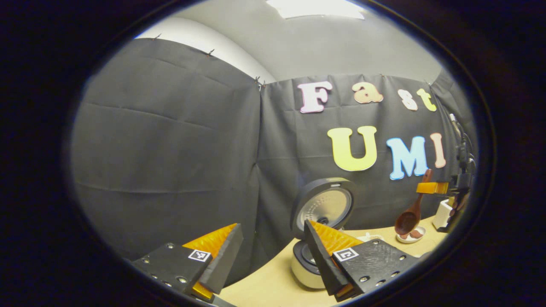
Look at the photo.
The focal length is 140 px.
> How far off is the spot at (315, 218) from whoever took this picture?
0.392 meters.
> How far off is the spot at (277, 127) from whoever took this picture?
1.035 meters.
> How far off is the spot at (280, 56) from whoever took this picture?
1.982 meters.
